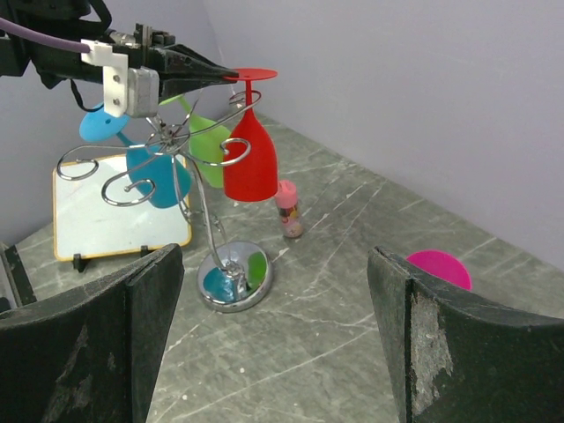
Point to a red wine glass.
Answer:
(248,159)

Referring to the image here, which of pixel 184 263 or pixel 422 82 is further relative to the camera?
pixel 184 263

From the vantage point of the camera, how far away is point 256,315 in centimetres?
59.9

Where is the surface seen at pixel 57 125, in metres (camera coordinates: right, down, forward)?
(-0.528, -0.191, 0.784)

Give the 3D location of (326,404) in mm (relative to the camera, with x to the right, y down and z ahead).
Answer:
(54, 280, 491)

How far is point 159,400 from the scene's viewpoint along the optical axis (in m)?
0.529

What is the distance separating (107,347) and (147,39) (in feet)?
1.091

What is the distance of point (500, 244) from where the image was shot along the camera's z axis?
0.618 m

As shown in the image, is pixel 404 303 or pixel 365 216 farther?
pixel 365 216

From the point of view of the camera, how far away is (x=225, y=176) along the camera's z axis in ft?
1.624

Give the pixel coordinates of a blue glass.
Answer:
(154, 176)

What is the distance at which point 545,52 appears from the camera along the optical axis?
16.15 inches

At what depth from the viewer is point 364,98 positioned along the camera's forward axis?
67.9 centimetres

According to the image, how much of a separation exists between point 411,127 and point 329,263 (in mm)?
293

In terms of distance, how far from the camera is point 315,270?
2.101 ft

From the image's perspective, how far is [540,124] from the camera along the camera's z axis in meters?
0.462

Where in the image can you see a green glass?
(212, 145)

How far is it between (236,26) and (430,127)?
546mm

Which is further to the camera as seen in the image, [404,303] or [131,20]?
[131,20]

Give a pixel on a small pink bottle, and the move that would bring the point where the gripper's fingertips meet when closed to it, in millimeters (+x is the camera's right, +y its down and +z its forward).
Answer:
(290, 211), offset (6, -13, 490)

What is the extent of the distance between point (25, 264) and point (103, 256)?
0.212 m
